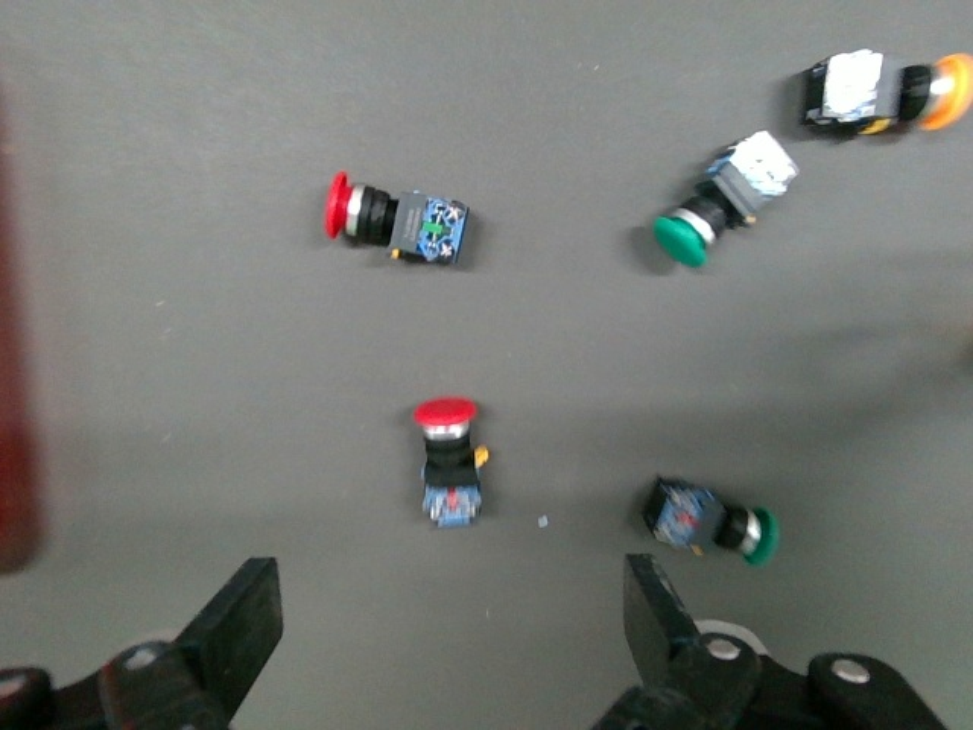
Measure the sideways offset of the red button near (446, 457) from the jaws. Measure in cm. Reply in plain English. The left-right offset of the red button near (446, 457) with respect to the end effector is 1.8cm to the left.
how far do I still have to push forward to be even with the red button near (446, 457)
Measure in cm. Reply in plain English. The fingertips would come level with the red button near (446, 457) after a forward move of 19.8cm.
